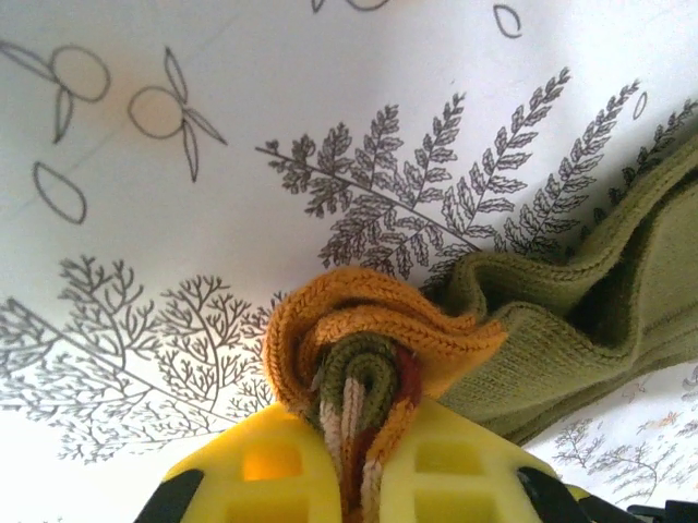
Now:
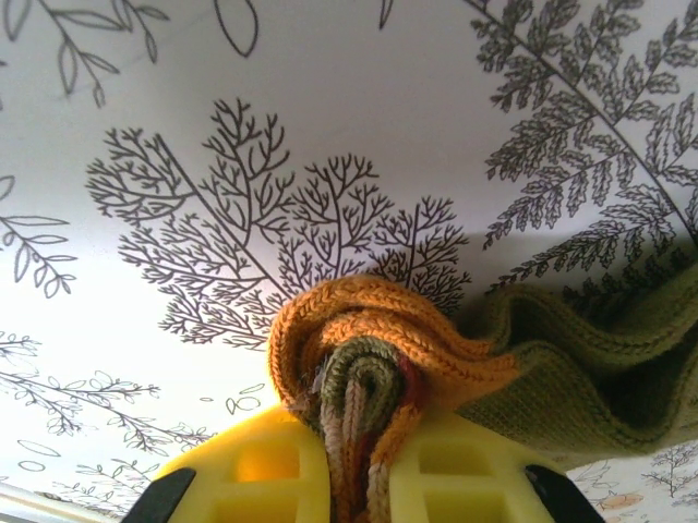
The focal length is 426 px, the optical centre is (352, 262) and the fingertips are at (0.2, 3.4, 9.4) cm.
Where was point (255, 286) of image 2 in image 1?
[144, 398]
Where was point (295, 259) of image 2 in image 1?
[175, 368]
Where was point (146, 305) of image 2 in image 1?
[38, 441]
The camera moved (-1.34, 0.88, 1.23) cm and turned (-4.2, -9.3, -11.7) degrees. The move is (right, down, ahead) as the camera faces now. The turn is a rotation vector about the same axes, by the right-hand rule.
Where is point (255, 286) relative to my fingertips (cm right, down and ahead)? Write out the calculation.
Same point in image 1: (144, 398)
Lens distortion: small
With the camera's turn undone = (144, 398) rotated by (4.2, 9.3, 11.7) degrees = (208, 323)
Parallax in x = 208 - 255 = -47 px
Pixels from centre = 208 - 352 = -144 px
Depth = (focal length * move right - pixels from centre * move ahead) / parallax = (426 * (-1.34) - (-144) * 1.23) / (-47) = (-570.84 - (-177.12)) / (-47) = -393.72 / (-47) = 8.4 cm
Right of the camera = (x - centre x) * depth / focal length = (255 - 352) * 8.4 / 426 = -1.9 cm
Down from the camera = (y - centre y) * depth / focal length = (286 - 262) * 8.4 / 426 = 0.5 cm
From the fingertips = (right, down, depth) - fingertips = (-1.9, 0.5, 8.4) - (0.2, 3.4, 9.4) = (-2.1, -2.9, -1.0) cm
Between the fingers? no
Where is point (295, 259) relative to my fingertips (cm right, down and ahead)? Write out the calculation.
Same point in image 1: (175, 368)
Lens distortion: small
With the camera's turn undone = (175, 368) rotated by (4.2, 9.3, 11.7) degrees = (240, 302)
Parallax in x = 240 - 295 = -55 px
Pixels from centre = 240 - 352 = -112 px
Depth = (focal length * move right - pixels from centre * move ahead) / parallax = (426 * (-1.34) - (-112) * 1.23) / (-55) = (-570.84 - (-137.76)) / (-55) = -433.08 / (-55) = 7.9 cm
Right of the camera = (x - centre x) * depth / focal length = (295 - 352) * 7.9 / 426 = -1.1 cm
Down from the camera = (y - centre y) * depth / focal length = (259 - 262) * 7.9 / 426 = -0.1 cm
From the fingertips = (right, down, depth) - fingertips = (-1.1, -0.1, 7.9) - (0.2, 3.4, 9.4) = (-1.3, -3.5, -1.5) cm
Between the fingers? no
